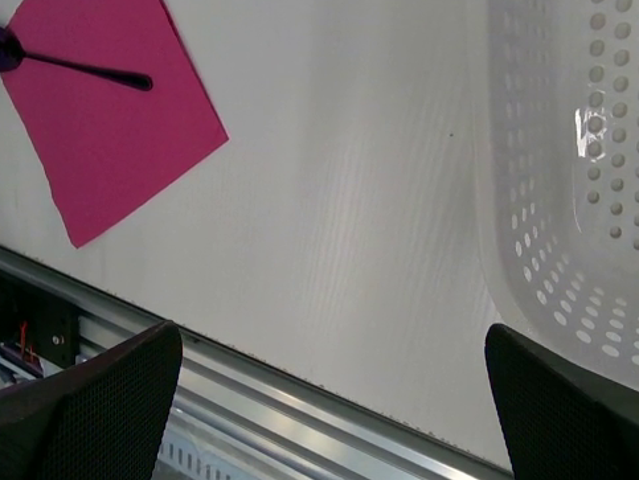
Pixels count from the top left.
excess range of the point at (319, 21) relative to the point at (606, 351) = 11 cm
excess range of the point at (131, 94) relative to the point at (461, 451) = 8 cm
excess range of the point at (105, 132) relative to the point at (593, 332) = 22 cm
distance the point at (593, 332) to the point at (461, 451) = 15 cm
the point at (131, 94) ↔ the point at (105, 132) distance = 4 cm
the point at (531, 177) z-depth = 24 cm
